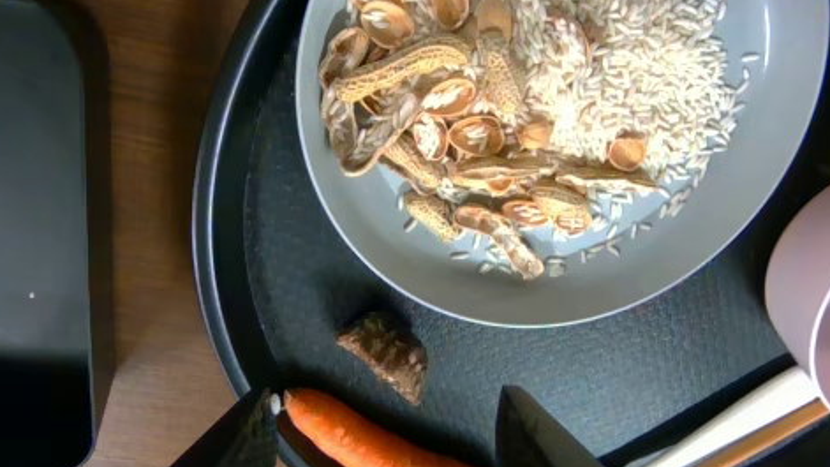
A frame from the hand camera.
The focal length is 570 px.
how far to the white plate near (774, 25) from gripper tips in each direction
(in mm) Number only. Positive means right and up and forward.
(139, 43, 143)
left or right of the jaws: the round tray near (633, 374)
right
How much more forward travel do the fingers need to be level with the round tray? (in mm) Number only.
141
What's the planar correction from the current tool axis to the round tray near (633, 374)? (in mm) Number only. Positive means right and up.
(117, -117)
